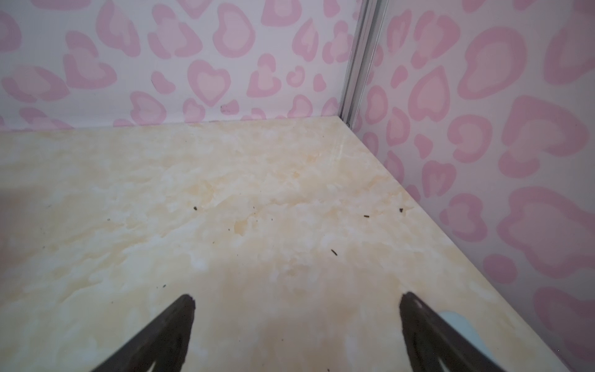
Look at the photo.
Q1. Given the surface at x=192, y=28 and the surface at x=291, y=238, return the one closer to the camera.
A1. The surface at x=291, y=238 is nearer the lens.

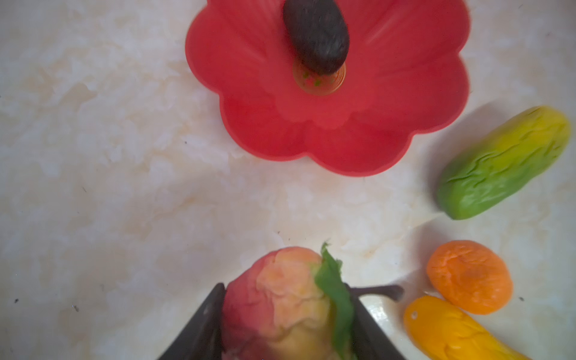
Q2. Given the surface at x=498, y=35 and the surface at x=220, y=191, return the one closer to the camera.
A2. The surface at x=220, y=191 is nearer the lens.

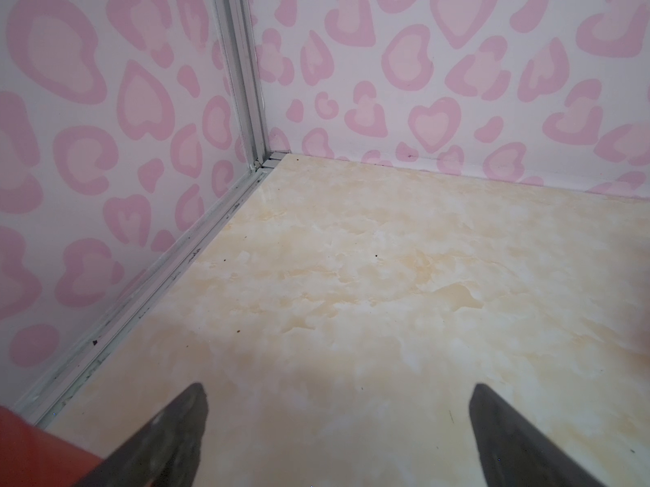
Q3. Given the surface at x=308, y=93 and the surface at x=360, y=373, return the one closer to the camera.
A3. The surface at x=360, y=373 is nearer the lens.

